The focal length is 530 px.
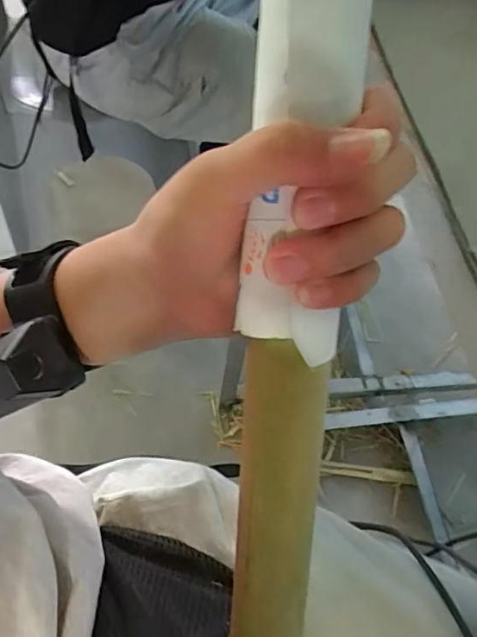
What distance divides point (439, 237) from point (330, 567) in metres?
0.231

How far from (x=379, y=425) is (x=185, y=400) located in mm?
372

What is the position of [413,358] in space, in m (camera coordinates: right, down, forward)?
(0.369, 0.084, 1.148)

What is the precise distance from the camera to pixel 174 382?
1.038 meters

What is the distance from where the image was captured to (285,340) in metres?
0.203

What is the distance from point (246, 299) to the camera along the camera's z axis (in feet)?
0.668

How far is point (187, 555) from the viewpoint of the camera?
1.113 feet

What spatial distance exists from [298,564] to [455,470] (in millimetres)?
901

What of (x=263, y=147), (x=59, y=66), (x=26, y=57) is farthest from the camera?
(x=26, y=57)

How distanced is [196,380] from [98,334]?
0.798m

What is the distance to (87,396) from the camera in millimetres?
1030

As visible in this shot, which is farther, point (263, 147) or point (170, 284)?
point (170, 284)

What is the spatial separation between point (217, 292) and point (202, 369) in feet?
2.679

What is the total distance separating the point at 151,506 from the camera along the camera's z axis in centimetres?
36.3

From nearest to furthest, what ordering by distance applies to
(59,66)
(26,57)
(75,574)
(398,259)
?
(75,574) < (59,66) < (26,57) < (398,259)

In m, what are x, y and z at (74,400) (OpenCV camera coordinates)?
(-0.324, 0.163, 1.034)

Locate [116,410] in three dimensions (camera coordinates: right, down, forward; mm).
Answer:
(-243, 183, 1048)

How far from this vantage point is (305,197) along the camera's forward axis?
18.2 cm

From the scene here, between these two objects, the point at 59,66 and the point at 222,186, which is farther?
the point at 59,66

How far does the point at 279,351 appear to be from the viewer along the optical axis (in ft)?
0.676

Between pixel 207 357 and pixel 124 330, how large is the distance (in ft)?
2.555

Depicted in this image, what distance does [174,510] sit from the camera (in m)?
0.363

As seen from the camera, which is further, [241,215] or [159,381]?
[159,381]
